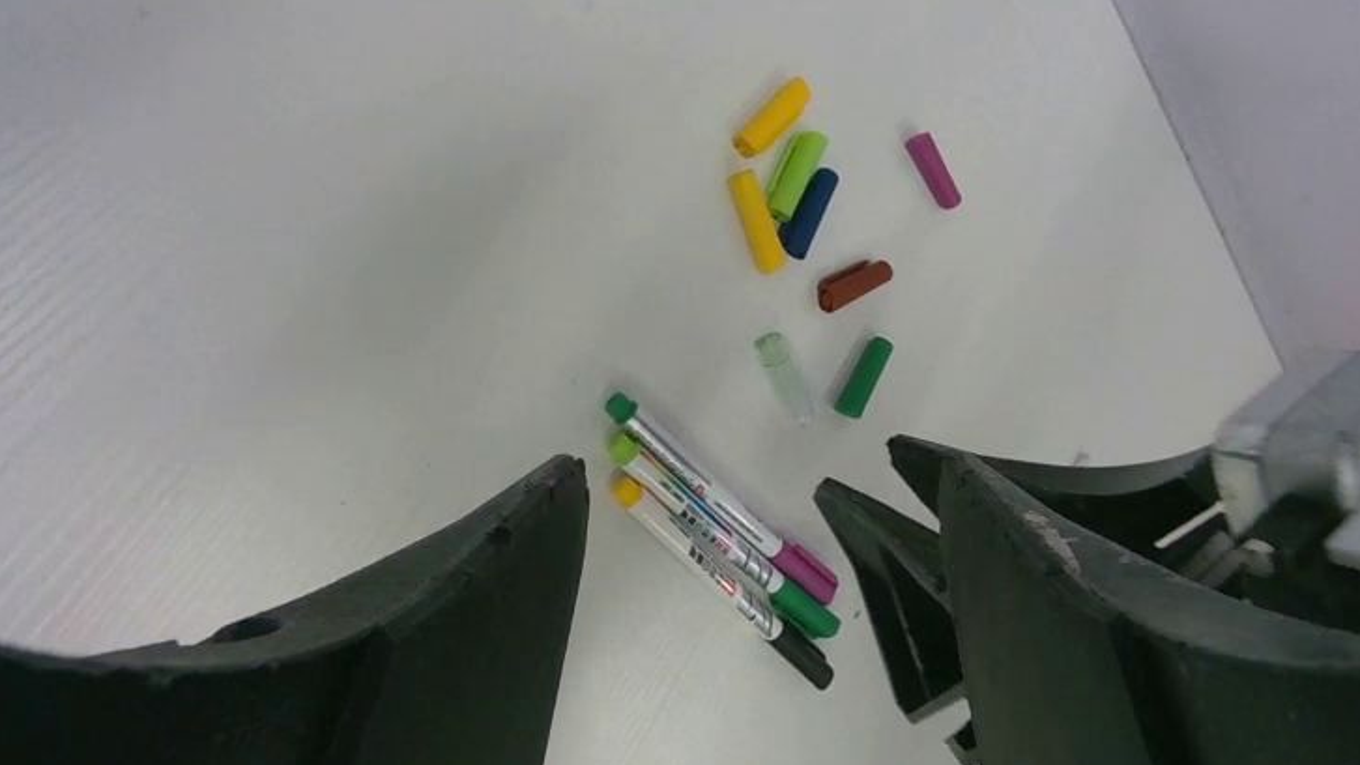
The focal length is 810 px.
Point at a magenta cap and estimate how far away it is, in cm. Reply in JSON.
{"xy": [921, 144], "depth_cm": 38.7}
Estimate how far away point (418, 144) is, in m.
0.253
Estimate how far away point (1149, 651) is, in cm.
6.7
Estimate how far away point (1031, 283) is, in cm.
46.0
